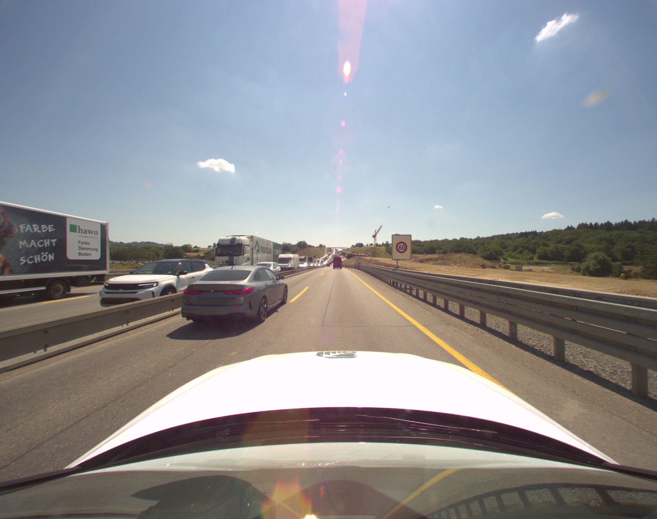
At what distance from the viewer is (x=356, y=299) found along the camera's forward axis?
9.83m

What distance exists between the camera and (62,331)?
13.7 feet

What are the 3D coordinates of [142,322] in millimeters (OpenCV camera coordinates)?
(-4506, 1509, 5802)

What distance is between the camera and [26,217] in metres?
9.01

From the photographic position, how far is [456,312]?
7.31 meters

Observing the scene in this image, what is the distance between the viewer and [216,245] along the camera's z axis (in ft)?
70.1

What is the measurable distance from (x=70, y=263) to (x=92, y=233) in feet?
5.87

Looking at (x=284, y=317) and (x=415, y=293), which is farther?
(x=415, y=293)

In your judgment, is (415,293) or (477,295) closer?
(477,295)

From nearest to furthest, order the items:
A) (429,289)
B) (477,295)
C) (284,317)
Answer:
1. (477,295)
2. (284,317)
3. (429,289)

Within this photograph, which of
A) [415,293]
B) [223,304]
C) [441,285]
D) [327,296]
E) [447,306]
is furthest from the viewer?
[415,293]

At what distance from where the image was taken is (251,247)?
946 inches

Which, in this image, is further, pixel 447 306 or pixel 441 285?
pixel 447 306

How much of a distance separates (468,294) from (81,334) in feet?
26.7

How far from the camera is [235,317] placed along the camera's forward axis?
4.78 m

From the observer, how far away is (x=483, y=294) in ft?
18.1

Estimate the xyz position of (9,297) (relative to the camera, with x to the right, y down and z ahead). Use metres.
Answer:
(-11.50, 1.38, 8.74)

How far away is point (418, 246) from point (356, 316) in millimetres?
10590

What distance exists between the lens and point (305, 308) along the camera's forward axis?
7.91 m

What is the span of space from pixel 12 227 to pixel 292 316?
10.5m

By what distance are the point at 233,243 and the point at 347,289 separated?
13443 mm

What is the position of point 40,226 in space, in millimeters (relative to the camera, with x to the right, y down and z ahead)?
(-11249, -1195, 9467)

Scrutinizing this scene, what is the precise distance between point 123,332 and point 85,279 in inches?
374
